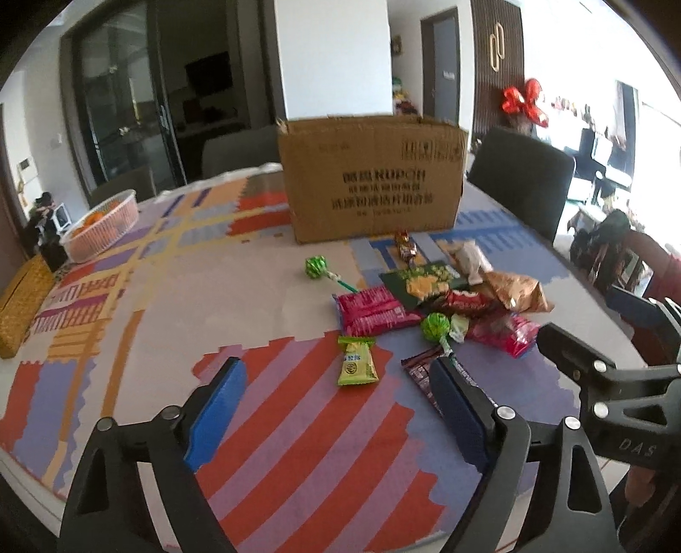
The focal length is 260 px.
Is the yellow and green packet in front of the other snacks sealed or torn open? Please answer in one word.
Sealed

Tell me the depth offset from the open cardboard box at <375, 179> to the point at <514, 132>. Tell me briefly.
Just about 317mm.

If I'm looking through this camera, how far away is the small green packet at <356, 360>? Tell me briefly.
199mm from the camera.

I'd like to know the distance between the point at <518, 302> and the open cardboard box at <375, 179>. Answer in a sentence.
My estimate is 209mm.

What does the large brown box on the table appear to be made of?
Corrugated cardboard

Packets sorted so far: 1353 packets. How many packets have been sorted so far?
A total of 1353 packets have been sorted so far.

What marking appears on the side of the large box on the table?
The side of the box bears dark printed text, including Chinese characters.

The point at <518, 302> or the point at <122, 306>: which one is nearer the camera? Answer in a sentence.
The nearer one is the point at <518, 302>.

